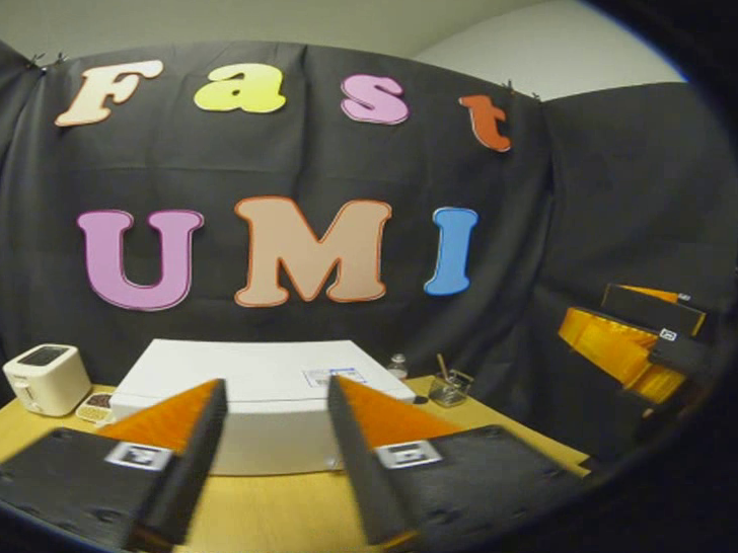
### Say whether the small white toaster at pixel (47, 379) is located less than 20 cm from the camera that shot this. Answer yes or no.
No

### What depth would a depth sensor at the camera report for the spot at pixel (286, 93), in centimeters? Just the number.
57.4

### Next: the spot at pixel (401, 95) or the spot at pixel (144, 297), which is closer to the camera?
spot at pixel (144, 297)

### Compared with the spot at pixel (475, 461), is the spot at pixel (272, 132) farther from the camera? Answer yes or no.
Yes

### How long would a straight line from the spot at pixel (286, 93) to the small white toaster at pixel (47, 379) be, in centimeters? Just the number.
79.6

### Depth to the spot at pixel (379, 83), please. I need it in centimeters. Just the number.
65.1

